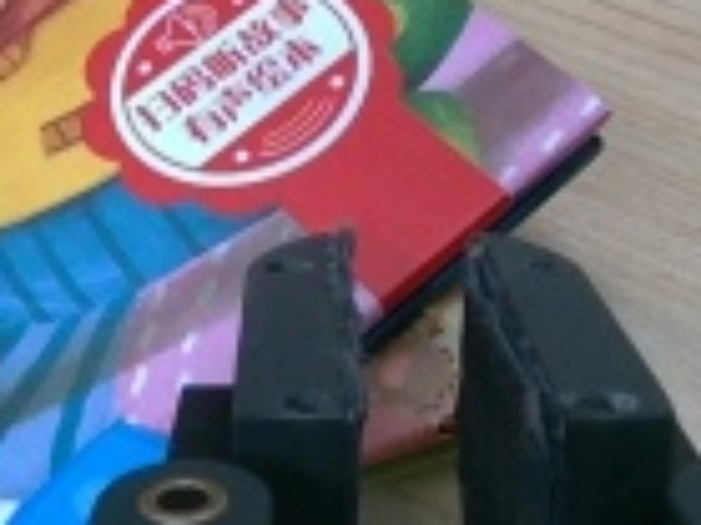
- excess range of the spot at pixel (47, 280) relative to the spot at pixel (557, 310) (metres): 0.021
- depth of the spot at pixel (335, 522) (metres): 0.072
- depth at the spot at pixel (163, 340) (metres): 0.099
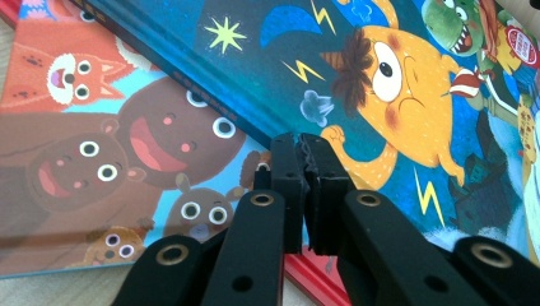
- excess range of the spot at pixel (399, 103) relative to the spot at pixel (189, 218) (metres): 0.042
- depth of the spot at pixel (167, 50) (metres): 0.102
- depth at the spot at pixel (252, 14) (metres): 0.120
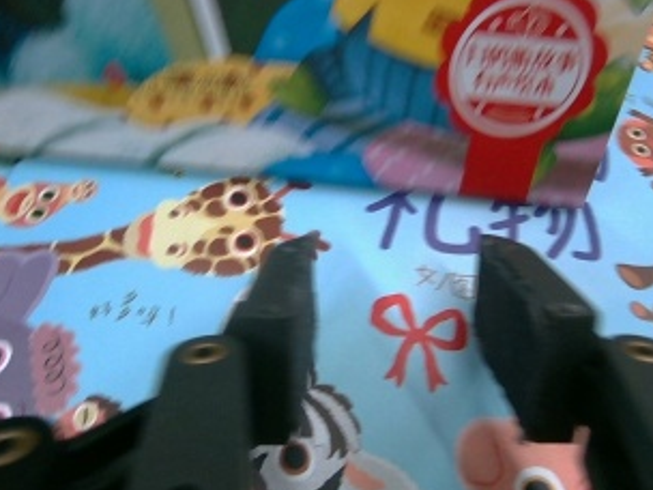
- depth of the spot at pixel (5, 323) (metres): 0.118
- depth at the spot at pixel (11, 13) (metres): 0.120
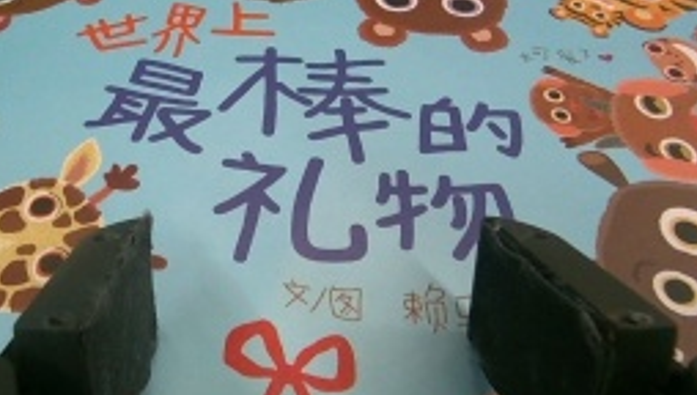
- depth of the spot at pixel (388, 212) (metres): 0.126
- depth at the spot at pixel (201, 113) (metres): 0.138
